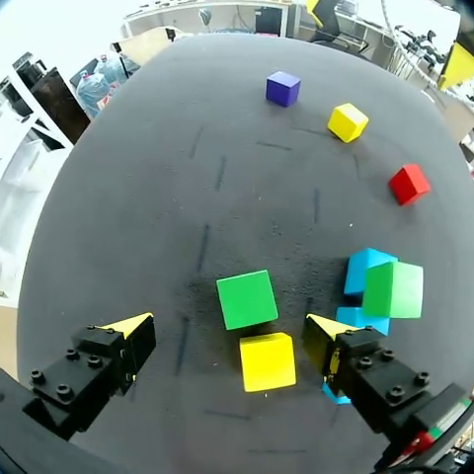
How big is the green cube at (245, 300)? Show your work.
Physical size ≈ 3.1 cm
Opposite edges: (220, 306), (274, 294)
Size in the image = √((274 − 220)² + (306 − 294)²) = 55 px
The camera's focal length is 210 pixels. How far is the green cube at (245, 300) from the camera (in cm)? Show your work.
Distance = focal length × physical size / size in the image = 210 × 3.1 / 55 = 11.8 cm
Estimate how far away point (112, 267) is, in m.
0.15
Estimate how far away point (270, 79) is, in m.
0.17
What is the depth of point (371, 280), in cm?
10.1
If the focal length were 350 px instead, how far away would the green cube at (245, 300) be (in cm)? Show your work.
Distance = focal length × physical size / size in the image = 350 × 3.1 / 55 = 19.7 cm
